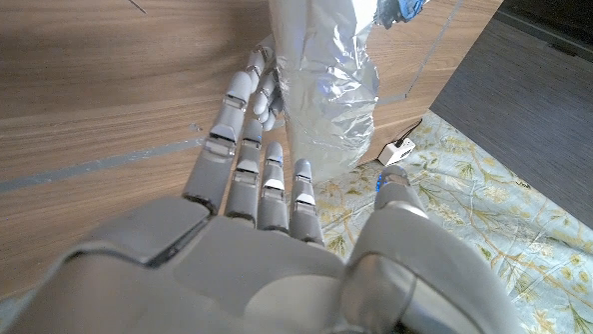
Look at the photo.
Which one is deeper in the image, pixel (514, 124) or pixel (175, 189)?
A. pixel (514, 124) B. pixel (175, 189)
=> A
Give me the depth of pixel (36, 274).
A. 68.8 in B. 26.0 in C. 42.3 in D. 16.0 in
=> D
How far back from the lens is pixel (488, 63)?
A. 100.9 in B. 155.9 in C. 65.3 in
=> C
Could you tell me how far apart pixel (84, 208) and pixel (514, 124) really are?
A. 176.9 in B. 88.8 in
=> B
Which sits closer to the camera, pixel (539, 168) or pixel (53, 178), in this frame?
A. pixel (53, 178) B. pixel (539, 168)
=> A
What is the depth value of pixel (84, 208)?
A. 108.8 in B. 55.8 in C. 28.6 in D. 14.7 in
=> D
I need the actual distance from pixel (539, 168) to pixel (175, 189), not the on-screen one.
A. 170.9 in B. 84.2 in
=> B
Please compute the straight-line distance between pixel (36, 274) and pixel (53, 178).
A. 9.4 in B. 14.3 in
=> A
